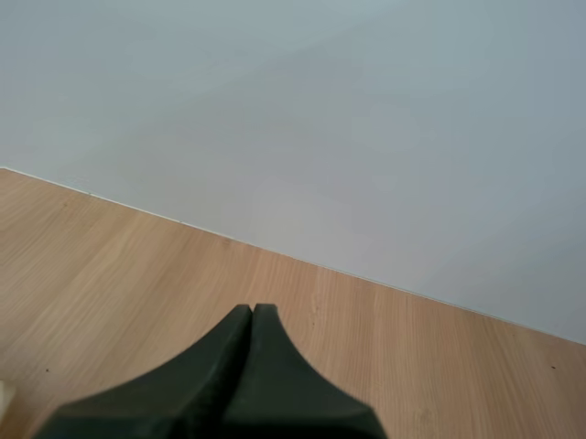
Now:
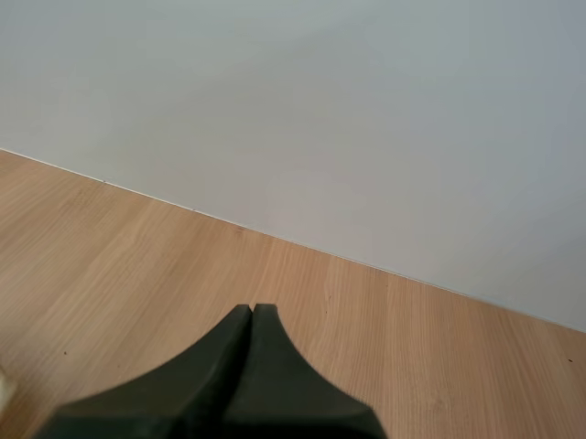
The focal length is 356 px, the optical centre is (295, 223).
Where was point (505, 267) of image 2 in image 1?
[489, 276]
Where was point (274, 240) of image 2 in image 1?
[261, 251]
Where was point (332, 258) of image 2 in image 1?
[319, 269]
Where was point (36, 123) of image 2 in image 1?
[20, 135]
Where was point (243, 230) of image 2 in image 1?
[230, 242]
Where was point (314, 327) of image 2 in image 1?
[301, 339]
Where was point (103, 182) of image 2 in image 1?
[89, 194]
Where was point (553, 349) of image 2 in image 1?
[537, 357]
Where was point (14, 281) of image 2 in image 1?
out of view
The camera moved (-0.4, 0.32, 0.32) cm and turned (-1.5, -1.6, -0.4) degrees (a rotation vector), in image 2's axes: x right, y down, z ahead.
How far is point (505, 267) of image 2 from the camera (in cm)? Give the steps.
Same point in image 1: (489, 276)
Lens distortion: small
With the camera's turn undone = (489, 276) rotated by (1.5, 1.6, 0.4) degrees = (501, 269)
Shift in x = 501 - 505 = -4 px, too small to triangulate
Depth: about 43.7 cm
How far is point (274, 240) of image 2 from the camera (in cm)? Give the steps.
Same point in image 1: (261, 251)
Lens distortion: small
With the camera's turn undone = (261, 251) rotated by (1.5, 1.6, 0.4) degrees = (271, 241)
Shift in x = 271 - 274 = -3 px, too small to triangulate
Depth: about 48.9 cm
